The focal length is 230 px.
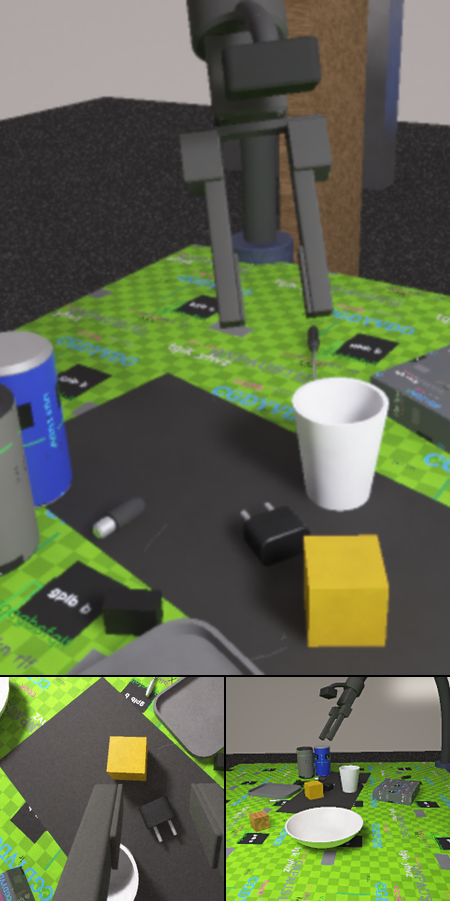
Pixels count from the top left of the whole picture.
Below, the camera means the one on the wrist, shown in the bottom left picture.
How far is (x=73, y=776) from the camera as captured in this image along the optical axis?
1.049 ft

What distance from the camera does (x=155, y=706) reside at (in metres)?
0.302

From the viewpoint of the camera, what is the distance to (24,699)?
356mm

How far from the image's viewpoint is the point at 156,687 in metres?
0.320

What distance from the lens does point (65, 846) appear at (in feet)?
1.005

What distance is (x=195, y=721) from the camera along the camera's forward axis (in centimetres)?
29.8

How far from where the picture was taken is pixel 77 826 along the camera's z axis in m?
0.307
